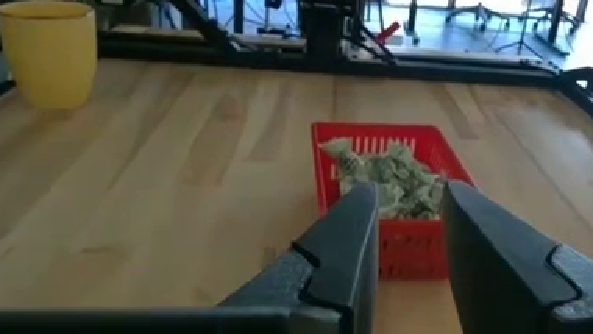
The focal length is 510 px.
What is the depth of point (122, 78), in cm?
63.6
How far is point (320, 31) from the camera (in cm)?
72.1
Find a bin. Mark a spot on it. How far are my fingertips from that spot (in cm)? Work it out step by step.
Where the fingertips would meet: pixel (422, 210), depth: about 10.9 cm
Bin: pixel (44, 25), depth: about 48.6 cm
Forward = object depth - fingertip depth = 48.6 - 10.9 = 37.7 cm
Right of the fingertips: about -32.7 cm
Down from the fingertips: about -11.3 cm
Distance = sqrt(forward^2 + right^2 + down^2) = sqrt(37.7^2 + (-32.7)^2 + (-11.3)^2) = 51.2 cm
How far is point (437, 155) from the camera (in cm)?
43.2
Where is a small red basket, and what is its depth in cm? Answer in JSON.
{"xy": [412, 247], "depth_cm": 32.6}
